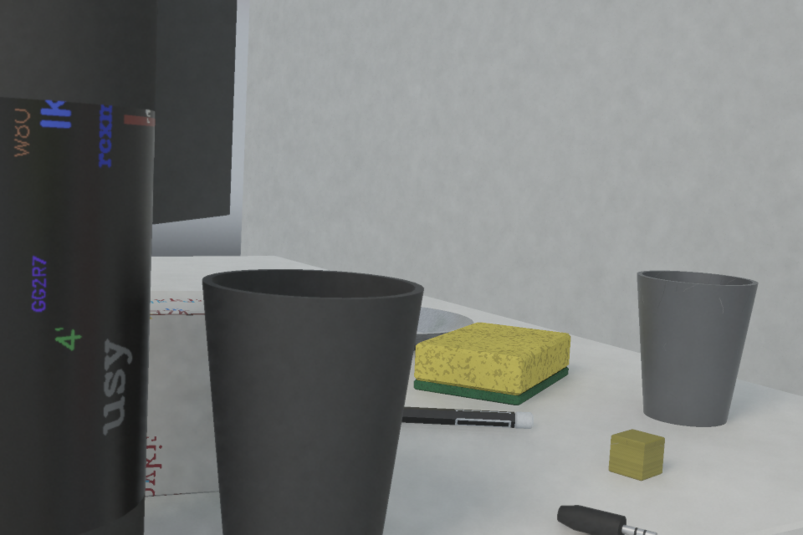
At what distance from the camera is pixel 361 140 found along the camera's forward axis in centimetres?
466.7

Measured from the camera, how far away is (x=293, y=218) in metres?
5.17

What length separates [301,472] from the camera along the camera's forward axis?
318mm

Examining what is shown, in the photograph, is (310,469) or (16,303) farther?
(310,469)

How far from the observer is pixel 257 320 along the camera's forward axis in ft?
1.02

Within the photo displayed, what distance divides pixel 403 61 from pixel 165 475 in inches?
161.49

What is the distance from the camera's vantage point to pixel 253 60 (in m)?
5.47

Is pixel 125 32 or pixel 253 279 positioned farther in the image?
pixel 253 279

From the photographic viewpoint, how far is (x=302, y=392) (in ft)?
1.02

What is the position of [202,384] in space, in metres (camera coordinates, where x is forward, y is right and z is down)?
(0.419, -0.083, 0.049)

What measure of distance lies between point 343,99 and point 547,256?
1528 millimetres

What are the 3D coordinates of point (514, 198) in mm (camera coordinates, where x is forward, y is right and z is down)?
(3865, 431, -265)

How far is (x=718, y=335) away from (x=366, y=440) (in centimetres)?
30.9

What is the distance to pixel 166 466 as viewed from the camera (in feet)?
1.37

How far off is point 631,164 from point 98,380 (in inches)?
128.80

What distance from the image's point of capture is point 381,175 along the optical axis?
14.920 feet

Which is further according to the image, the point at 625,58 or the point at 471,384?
the point at 625,58
